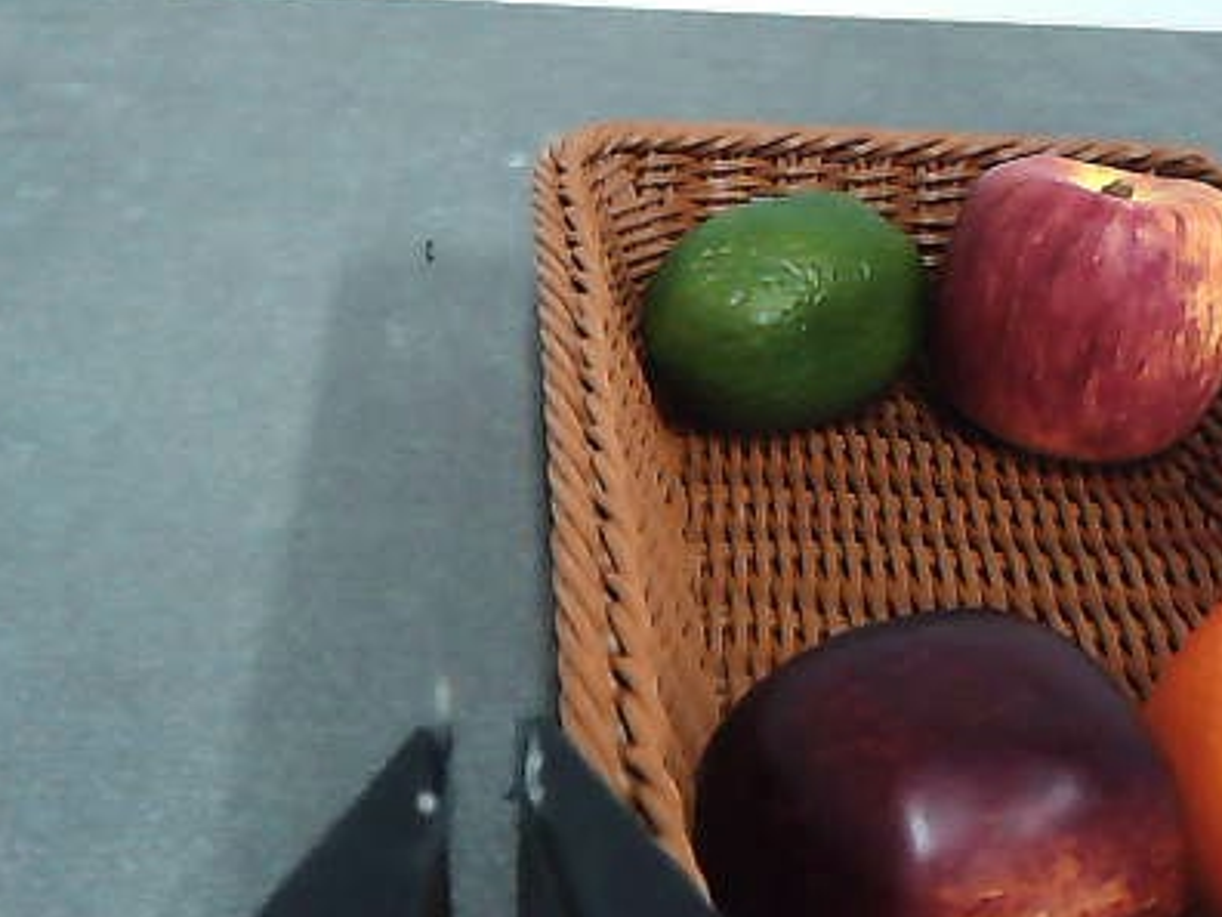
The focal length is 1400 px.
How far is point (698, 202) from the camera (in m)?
0.402
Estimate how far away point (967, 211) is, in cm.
34.7
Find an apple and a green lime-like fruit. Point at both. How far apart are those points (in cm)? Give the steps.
Apple: at (1093, 304), depth ≈ 31.9 cm
Green lime-like fruit: at (785, 307), depth ≈ 33.0 cm
Difference across the image ≈ 6.7 cm
Depth difference = 33.0 - 31.9 = 1.1 cm
Total distance = √(difference across the image² + depth difference²) = √(6.7² + 1.1²) = 6.8 cm
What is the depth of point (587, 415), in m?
0.271
